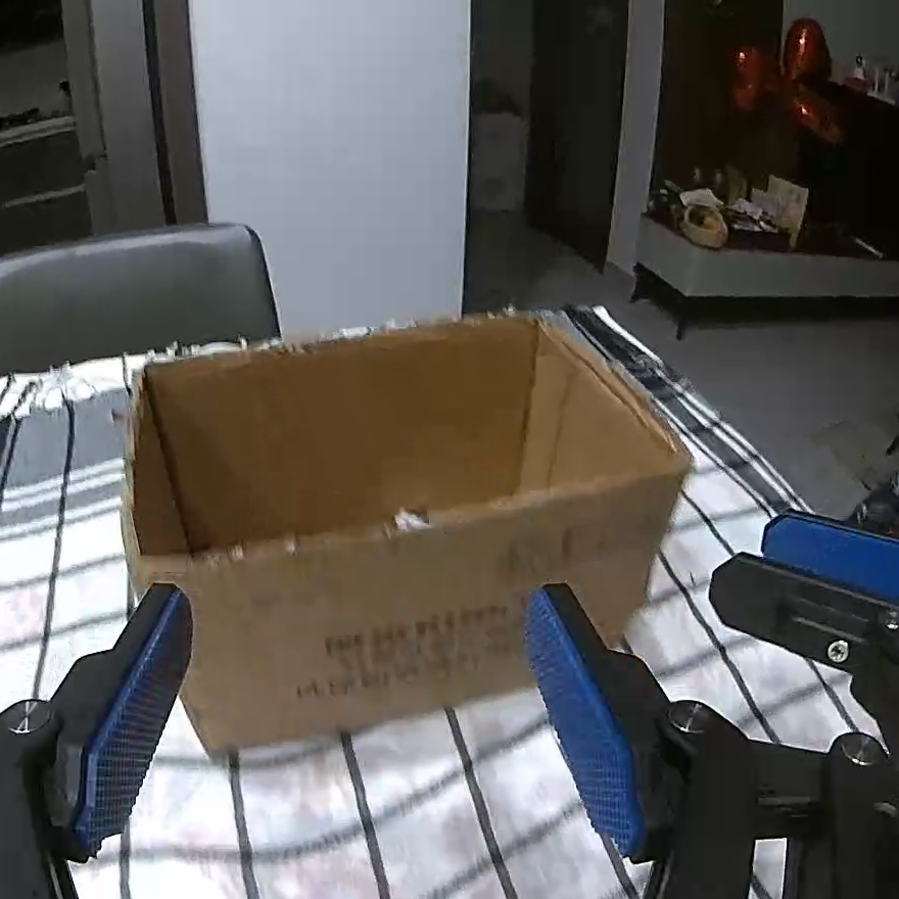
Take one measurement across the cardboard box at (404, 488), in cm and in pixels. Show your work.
Physical size ≈ 19.8 cm
Edge pixels: (380, 332), (438, 707)
Size in the image = sqrt((438 - 380)^2 + (707 - 332)^2) = 379 px
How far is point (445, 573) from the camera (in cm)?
23.2
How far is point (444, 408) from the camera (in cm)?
37.0
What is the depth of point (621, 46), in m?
2.144
